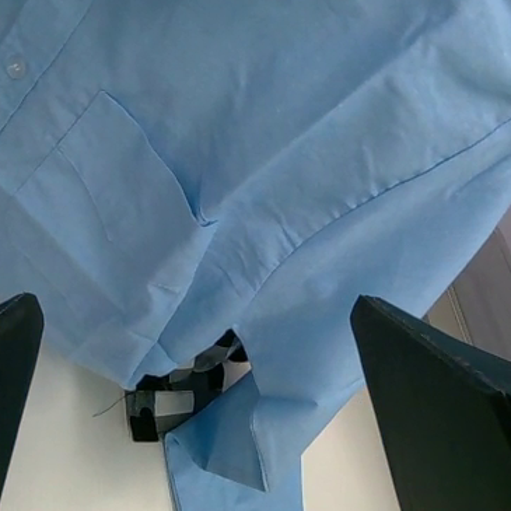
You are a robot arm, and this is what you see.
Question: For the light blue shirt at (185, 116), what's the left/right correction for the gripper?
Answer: It's 9 mm left.

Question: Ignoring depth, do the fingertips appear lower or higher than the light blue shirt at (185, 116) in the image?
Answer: The fingertips are lower in the image.

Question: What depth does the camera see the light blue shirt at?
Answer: Close to 277 mm.

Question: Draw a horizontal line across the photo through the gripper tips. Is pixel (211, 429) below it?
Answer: Yes.

